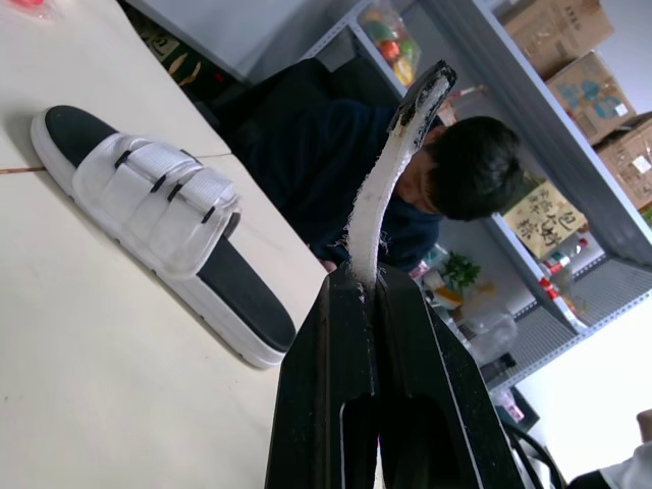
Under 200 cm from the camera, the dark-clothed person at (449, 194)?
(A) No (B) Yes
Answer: (B)
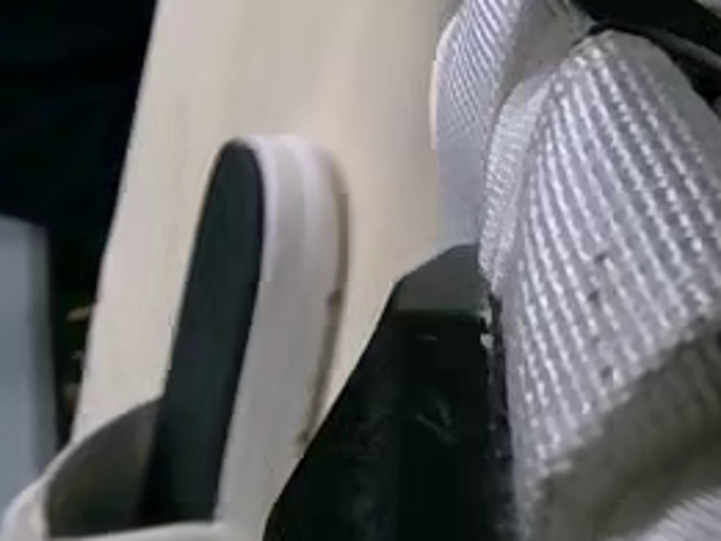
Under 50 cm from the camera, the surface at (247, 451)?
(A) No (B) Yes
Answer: (B)
